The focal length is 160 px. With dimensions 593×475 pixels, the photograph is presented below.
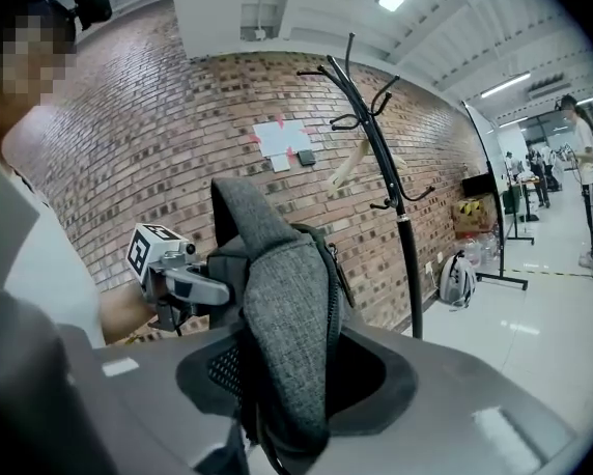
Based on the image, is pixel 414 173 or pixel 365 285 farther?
pixel 414 173

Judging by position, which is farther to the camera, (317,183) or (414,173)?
(414,173)

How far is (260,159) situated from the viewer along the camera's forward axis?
0.770 meters

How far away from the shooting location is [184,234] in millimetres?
669

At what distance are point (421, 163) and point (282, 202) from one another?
1341 millimetres

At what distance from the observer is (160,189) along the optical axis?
2.089ft

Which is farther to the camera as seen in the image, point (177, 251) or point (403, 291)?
point (403, 291)

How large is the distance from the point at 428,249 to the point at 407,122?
120.2 centimetres

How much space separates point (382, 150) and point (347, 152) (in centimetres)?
50.6

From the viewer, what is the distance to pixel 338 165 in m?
0.886

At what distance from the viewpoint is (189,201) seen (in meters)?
0.678

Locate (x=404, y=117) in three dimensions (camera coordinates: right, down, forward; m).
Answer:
(1.018, -1.156, 1.106)

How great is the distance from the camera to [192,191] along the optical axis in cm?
68.2

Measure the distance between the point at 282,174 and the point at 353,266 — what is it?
65.8cm

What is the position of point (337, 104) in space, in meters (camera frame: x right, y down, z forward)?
(0.283, -0.950, 0.908)

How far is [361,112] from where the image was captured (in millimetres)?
452

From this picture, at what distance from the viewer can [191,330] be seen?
0.654 metres
